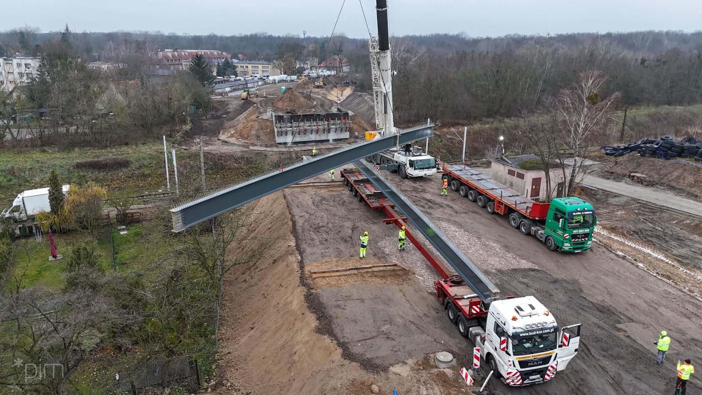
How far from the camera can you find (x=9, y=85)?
78.2 metres

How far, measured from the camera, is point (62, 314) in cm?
1309

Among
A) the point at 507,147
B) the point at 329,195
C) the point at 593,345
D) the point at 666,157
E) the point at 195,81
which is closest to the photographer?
the point at 593,345

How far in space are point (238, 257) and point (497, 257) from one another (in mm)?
12025

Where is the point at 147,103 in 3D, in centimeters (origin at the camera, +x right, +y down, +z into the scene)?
(-2020, -933, 4494)

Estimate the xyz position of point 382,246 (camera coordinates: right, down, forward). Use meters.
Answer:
(1.36, 2.12, 19.69)

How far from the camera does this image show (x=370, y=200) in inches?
894

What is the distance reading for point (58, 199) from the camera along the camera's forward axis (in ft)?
82.9

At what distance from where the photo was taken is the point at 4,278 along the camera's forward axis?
15336 millimetres

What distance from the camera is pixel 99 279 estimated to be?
49.7 feet

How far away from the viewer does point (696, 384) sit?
1181 centimetres

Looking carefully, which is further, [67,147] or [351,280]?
[67,147]

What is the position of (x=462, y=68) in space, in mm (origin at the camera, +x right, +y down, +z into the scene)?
(15351, -17764, 62344)

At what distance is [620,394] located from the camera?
1144 cm

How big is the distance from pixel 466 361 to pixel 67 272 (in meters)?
14.3

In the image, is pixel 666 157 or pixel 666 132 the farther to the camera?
pixel 666 132

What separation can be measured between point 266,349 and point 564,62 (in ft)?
223

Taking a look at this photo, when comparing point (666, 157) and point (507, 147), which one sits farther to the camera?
point (507, 147)

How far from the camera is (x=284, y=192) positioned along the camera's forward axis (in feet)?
88.4

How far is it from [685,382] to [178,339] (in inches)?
545

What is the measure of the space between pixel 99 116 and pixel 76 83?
4.41m

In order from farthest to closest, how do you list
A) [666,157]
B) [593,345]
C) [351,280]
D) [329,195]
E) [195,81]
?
[195,81] > [666,157] > [329,195] > [351,280] > [593,345]

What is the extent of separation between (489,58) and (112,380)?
7586 centimetres
